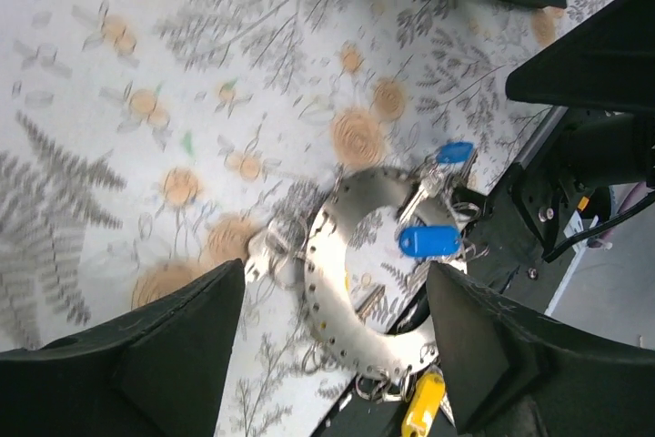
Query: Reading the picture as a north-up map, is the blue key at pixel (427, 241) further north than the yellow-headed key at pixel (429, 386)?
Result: yes
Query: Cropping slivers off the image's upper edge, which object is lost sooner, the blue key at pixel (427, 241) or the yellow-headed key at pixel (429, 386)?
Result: the blue key
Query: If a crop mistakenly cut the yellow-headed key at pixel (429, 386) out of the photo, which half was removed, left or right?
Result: right
